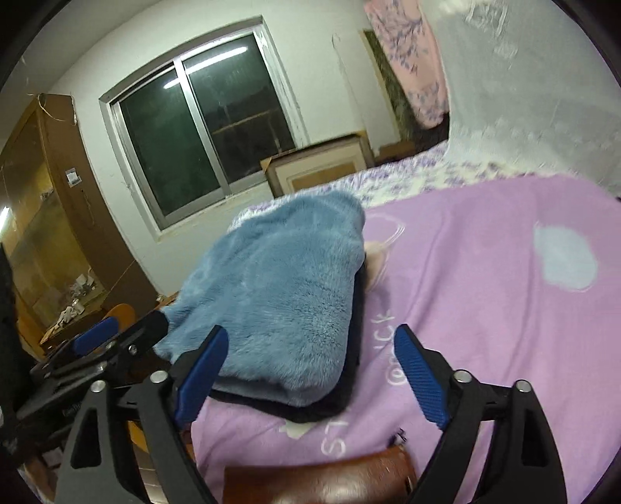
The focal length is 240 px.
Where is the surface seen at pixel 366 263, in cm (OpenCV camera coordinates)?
(8.0, 0.2, 35.2)

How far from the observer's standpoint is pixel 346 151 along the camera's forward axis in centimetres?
129.9

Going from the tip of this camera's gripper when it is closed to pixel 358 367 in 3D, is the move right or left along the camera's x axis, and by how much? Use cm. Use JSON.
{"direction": "right", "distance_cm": 4.2}

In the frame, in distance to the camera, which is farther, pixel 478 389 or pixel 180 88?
pixel 180 88

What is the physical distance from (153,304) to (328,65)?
1.876 metres

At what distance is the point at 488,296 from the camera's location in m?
0.232

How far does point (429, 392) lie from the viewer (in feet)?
0.232

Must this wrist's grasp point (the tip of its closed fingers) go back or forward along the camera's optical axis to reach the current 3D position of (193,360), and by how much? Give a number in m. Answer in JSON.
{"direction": "back", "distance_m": 0.052}

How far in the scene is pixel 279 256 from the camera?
0.706 ft

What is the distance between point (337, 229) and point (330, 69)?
1403 millimetres

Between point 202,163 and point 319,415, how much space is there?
1.531 m

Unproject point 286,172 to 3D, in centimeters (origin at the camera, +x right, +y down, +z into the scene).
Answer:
(-15.2, -51.9, 131.7)

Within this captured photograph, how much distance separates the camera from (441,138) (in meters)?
1.055

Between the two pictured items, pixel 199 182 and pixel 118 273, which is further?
pixel 199 182

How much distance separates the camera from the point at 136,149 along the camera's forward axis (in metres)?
1.115

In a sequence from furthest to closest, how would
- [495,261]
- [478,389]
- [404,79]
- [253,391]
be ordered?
[404,79]
[495,261]
[253,391]
[478,389]

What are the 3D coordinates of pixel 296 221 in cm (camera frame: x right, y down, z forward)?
(-1.9, -4.6, 26.9)

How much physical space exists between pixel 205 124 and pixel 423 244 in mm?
1454

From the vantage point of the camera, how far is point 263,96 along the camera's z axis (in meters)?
1.212

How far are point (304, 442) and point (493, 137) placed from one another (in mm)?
922

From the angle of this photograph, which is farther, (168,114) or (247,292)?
(168,114)

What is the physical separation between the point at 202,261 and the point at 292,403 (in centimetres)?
19.2

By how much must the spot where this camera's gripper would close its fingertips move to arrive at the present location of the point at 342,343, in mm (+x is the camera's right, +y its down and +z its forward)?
(19, 19, 28)

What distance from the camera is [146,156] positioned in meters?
1.164

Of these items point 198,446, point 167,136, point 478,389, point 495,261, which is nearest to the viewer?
point 478,389

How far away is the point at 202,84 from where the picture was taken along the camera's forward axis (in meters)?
1.067

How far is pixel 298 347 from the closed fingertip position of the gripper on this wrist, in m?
0.021
